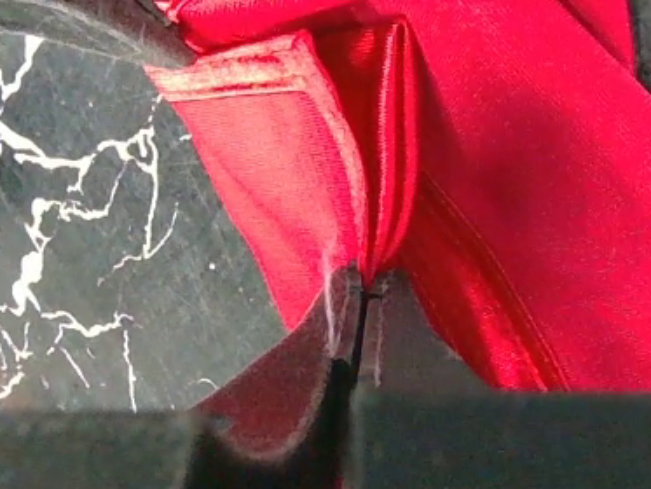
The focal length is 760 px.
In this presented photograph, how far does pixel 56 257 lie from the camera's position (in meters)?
0.257

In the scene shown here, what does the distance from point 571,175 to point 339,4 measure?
5.2 centimetres

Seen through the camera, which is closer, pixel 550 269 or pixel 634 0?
pixel 634 0

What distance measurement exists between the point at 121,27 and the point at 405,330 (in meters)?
0.062

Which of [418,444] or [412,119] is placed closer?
[418,444]

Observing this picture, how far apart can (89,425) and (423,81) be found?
0.115 metres

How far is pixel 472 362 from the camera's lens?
0.153 meters

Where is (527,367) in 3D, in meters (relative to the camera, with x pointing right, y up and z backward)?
(0.041, -0.025, -0.151)

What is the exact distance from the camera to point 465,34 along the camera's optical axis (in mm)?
133

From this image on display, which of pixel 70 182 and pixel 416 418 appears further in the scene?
pixel 70 182

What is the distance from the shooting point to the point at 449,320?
15.2 centimetres

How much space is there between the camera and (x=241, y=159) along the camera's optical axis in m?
0.155

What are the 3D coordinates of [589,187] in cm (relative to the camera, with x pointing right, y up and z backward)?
(4.8, 1.0, -13.4)

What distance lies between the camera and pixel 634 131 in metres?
0.125

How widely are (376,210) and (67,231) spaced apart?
0.477ft

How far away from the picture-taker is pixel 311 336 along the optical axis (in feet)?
0.349

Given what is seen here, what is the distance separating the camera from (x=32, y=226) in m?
0.259
